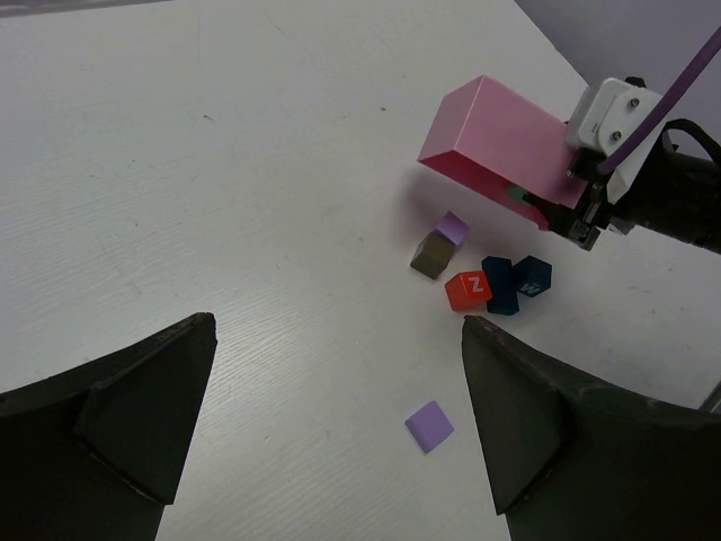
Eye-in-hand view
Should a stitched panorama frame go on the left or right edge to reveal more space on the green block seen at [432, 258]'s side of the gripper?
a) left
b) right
b
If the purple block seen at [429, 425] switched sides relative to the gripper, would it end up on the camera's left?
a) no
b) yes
b
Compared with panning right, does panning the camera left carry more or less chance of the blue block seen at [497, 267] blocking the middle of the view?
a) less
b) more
a
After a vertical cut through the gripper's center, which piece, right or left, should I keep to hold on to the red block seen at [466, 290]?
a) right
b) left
a
